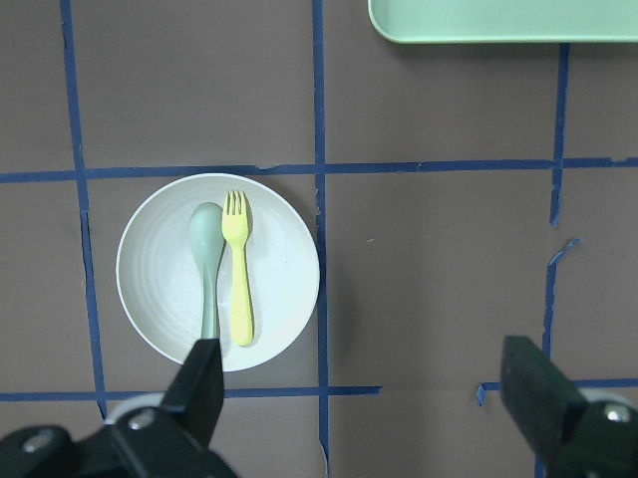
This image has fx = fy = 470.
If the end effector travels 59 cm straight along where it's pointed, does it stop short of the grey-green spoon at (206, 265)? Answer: No.
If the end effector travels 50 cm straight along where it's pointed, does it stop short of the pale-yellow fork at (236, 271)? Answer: No.
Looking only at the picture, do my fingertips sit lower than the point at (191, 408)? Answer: No.
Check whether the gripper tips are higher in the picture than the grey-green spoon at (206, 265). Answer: No.
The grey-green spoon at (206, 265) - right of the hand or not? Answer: No.
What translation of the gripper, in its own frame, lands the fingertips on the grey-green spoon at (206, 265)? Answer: Left: 13.8 cm, then down: 5.2 cm, then forward: 29.8 cm.
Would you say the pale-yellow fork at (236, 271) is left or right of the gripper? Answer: left
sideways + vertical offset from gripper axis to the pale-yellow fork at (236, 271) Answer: Left: 10.9 cm, then down: 5.8 cm.
